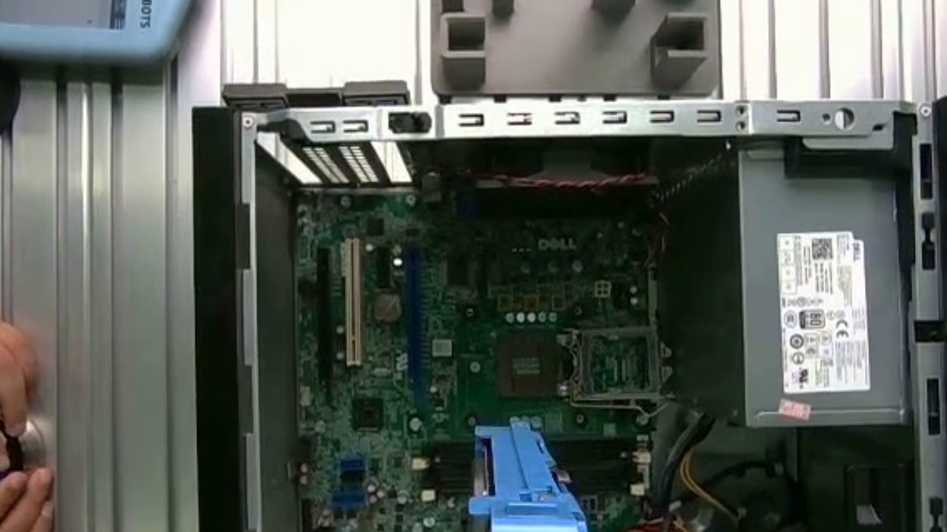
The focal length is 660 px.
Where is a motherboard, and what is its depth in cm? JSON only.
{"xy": [459, 312], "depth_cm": 45.7}
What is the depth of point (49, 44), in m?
0.441
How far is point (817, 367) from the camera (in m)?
0.318
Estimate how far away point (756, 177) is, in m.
0.320
